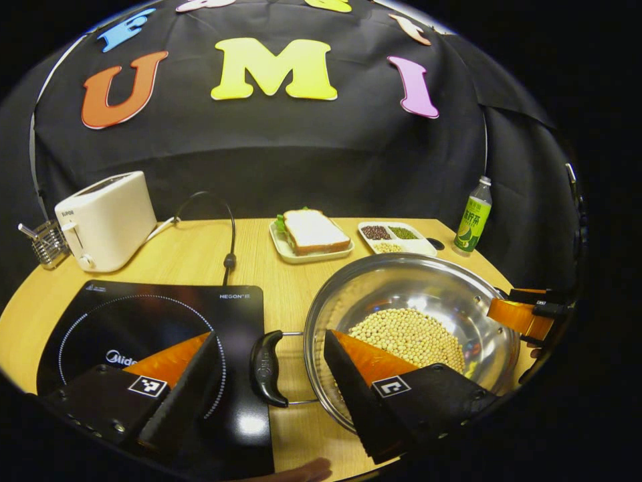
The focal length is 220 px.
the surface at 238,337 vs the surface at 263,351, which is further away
surface at 238,337
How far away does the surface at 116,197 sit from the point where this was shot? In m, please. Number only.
0.228
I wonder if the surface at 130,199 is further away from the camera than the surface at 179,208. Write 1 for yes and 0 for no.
0
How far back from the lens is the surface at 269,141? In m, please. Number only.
0.489
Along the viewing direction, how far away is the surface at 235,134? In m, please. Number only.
0.452
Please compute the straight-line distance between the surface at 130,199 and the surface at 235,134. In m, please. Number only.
0.316
